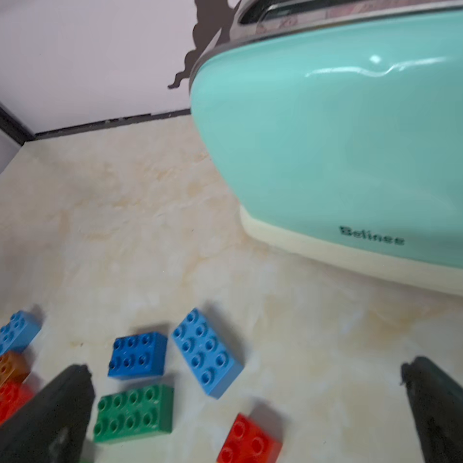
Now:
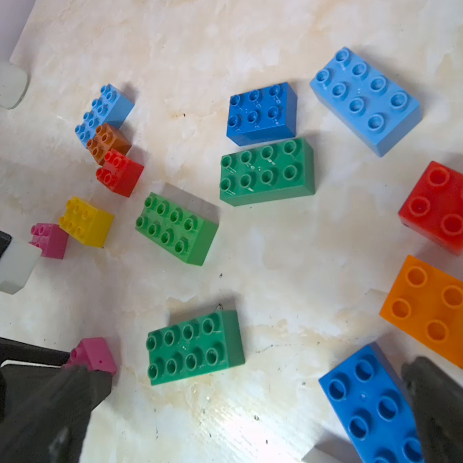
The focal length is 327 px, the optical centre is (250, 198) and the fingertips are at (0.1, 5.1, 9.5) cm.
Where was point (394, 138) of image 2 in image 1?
[222, 387]
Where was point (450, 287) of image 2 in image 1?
out of view
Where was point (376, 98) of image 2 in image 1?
[208, 356]
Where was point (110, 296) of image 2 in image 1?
out of view
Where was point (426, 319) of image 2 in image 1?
out of view
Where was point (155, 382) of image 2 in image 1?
out of view
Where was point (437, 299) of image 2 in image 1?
out of view
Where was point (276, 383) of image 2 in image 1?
out of view
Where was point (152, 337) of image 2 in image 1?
out of view
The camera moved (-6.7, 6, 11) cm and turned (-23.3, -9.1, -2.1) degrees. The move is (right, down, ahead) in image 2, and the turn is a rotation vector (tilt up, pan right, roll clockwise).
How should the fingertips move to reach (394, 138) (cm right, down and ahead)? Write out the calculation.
In image 1: (222, 387)
Lens distortion: small
Without the rotation = (222, 387) rotated by (23.3, 9.1, 2.1) degrees = (271, 236)
Disparity in x = 271 - 394 = -123 px
Pixels from centre = 271 - 250 = 21 px
Depth = (focal length · move right - pixels from centre · move ahead) / disparity = (327 · (-6.7) - 21 · 11) / (-123) = (-2190.9 - 231) / (-123) = -2421.9 / (-123) = 19.7 cm
Right of the camera ≈ 8.7 cm
Down from the camera ≈ -3.4 cm
From the fingertips = (right, down, depth) - fingertips = (8.7, -3.4, 19.7) - (0.1, 5.1, 9.5) = (8.6, -8.5, 10.2) cm
Between the fingers? no
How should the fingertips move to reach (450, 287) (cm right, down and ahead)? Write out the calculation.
In image 1: out of view, so can't triangulate
Estimated depth ≈ 15.0 cm
Right of the camera ≈ 9.2 cm
Down from the camera ≈ 3.8 cm
From the fingertips = (right, down, depth) - fingertips = (9.2, 3.8, 15.0) - (0.1, 5.1, 9.5) = (9.1, -1.3, 5.5) cm
Between the fingers? no
